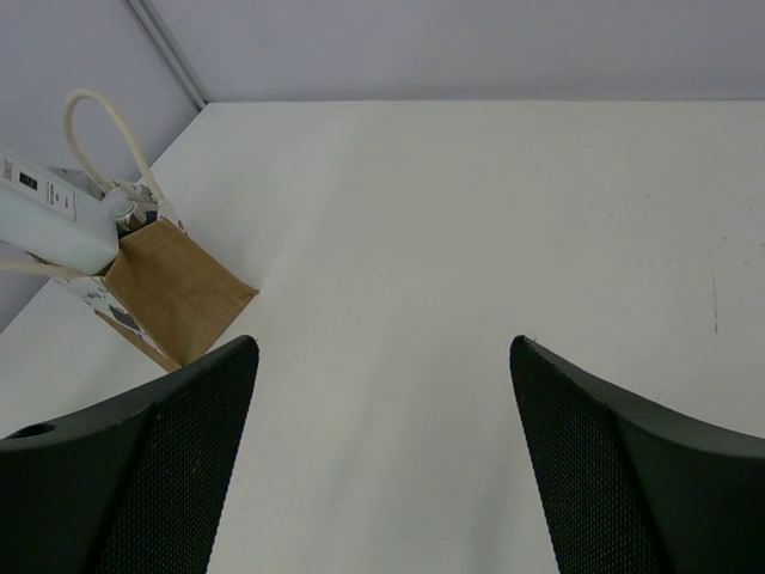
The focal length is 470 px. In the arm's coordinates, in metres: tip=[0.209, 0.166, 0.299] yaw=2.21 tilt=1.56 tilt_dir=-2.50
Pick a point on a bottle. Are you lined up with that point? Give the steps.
Bottle: at (48, 221)
Spot straight below the gripper: (494, 528)
Error right in the image ~ -0.326 m
Error up in the image ~ 0.217 m
Image right, in the arm's axes = (cos(yaw), sin(yaw)) = (cos(2.21), sin(2.21)) = (-0.597, 0.803)
Image up, in the arm's axes = (-sin(yaw), cos(yaw)) = (-0.803, -0.597)
Move = error right * image right + error up * image up = -0.326 * (-0.597, 0.803) + 0.217 * (-0.803, -0.597) = (0.020, -0.391) m
New position = tip + move = (0.209, 0.166) + (0.020, -0.391) = (0.229, -0.225) m
Length of the move = sqrt(0.020**2 + (-0.391)**2) = 0.392 m
Lined up (within 0.02 m)? 0.392 >= 0.02, so no
